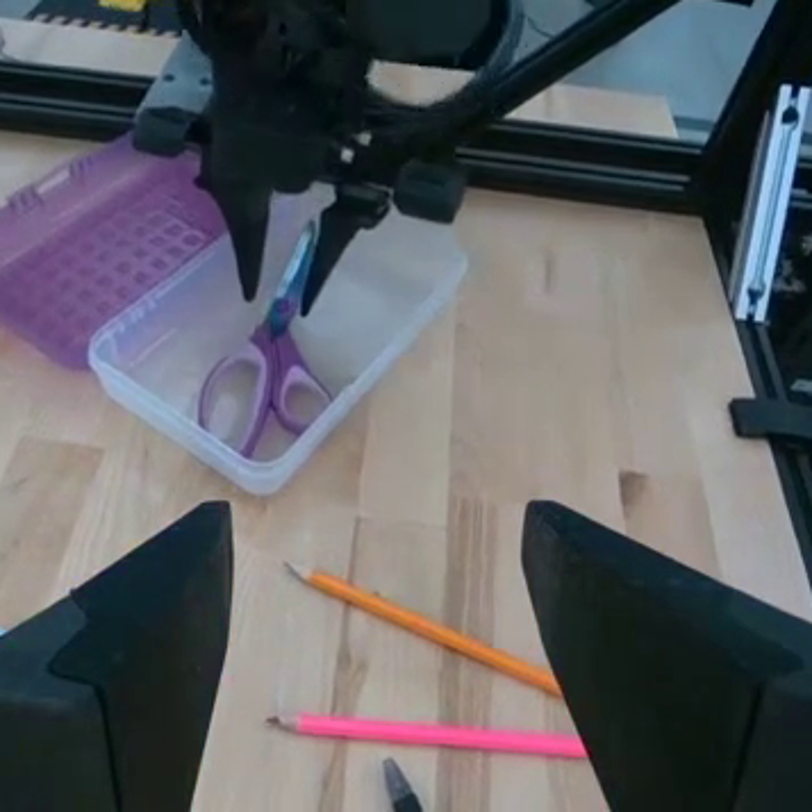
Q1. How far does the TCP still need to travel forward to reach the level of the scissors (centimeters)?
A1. about 30.5 cm

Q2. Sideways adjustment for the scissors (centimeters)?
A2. 2.7 cm left

